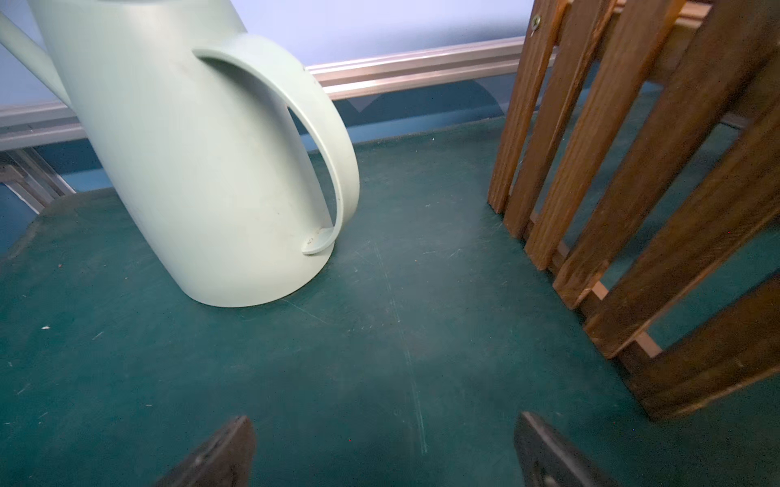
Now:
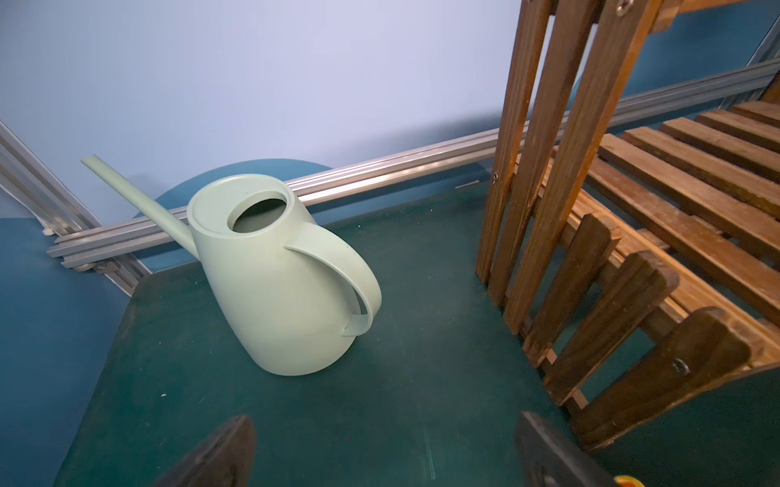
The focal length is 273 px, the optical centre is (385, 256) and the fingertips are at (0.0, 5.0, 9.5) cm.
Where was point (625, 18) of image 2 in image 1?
out of view
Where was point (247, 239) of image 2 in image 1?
[121, 12]
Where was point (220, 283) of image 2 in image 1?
[92, 118]
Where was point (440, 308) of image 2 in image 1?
[441, 238]
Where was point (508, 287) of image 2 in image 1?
[538, 202]
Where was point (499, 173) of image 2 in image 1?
[543, 13]
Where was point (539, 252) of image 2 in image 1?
[609, 105]
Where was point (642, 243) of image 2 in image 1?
out of view
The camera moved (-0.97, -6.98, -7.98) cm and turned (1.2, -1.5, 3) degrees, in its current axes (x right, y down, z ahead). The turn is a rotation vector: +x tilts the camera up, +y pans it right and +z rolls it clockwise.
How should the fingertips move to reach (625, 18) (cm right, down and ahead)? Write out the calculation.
Same point in image 1: out of view, so can't triangulate
Depth by eye ≈ 11.4 cm
Right of the camera ≈ 10.0 cm
Down from the camera ≈ -9.4 cm
Offset = (right, down, depth) − fingertips = (10.0, -9.4, 11.4) − (0.0, 5.0, 9.5) = (10.0, -14.4, 1.9) cm
Is that point where the fingertips would close? no
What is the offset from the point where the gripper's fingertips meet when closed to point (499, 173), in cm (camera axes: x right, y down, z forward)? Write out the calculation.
Same point in image 1: (543, 13)
Lens distortion: small
Without the rotation = (543, 13) rotated by (-1.2, 1.5, -3) degrees = (537, 12)
Shift in y = 12 − 173 = -161 px
Pixels from centre = 12 − 256 = -244 px
Depth = (focal length × move down − pixels from centre × move ahead) / shift = (273 × (-6.98) − (-244) × (-7.98)) / (-161) = (-1905.54 − 1947.12) / (-161) = -3852.66 / (-161) = 23.9 cm
Right of the camera ≈ 10.1 cm
Down from the camera ≈ -6.8 cm
Offset = (right, down, depth) − fingertips = (10.1, -6.8, 23.9) − (0.0, 5.0, 9.5) = (10.1, -11.8, 14.4) cm
Is that point where the fingertips would close? no
